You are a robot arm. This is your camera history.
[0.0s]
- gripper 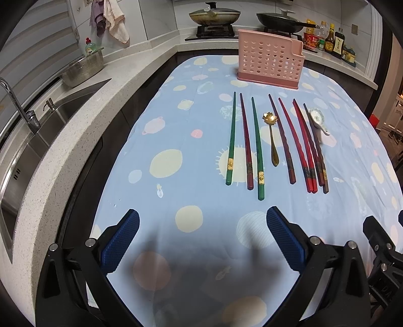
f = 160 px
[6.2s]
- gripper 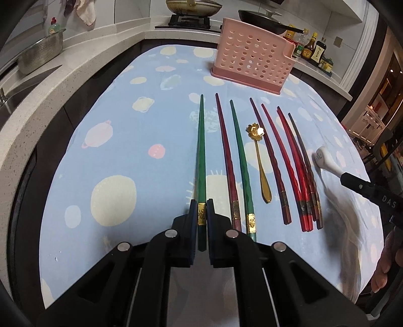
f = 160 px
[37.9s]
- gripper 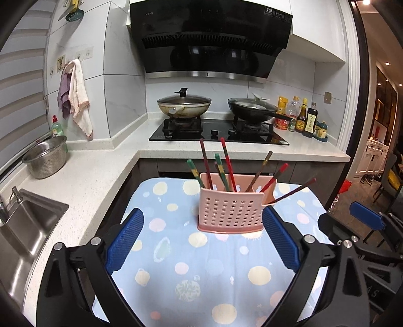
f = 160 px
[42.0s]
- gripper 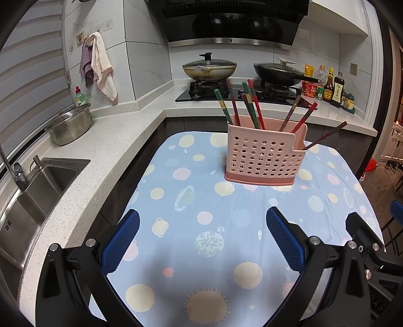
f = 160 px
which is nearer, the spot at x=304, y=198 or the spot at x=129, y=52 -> Checking the spot at x=304, y=198 against the spot at x=129, y=52, the one with less depth is the spot at x=304, y=198.
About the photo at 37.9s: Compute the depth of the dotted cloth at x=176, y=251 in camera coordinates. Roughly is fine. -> The depth of the dotted cloth at x=176, y=251 is 317 millimeters.
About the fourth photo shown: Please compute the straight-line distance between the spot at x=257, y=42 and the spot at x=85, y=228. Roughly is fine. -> The vector from the spot at x=257, y=42 to the spot at x=85, y=228 has a length of 1271 millimeters.
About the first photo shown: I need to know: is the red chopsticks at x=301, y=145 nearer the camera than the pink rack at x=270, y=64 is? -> Yep.
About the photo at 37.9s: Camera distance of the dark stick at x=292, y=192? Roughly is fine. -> The distance between the lens and the dark stick at x=292, y=192 is 294 millimeters.
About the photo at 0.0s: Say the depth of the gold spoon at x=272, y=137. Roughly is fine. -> The range from the camera to the gold spoon at x=272, y=137 is 240 millimeters.
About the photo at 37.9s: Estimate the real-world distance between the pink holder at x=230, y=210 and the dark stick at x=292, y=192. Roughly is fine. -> The distance separating the pink holder at x=230, y=210 and the dark stick at x=292, y=192 is roughly 145 millimeters.
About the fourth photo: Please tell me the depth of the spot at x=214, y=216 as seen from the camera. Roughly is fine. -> The depth of the spot at x=214, y=216 is 295 millimeters.
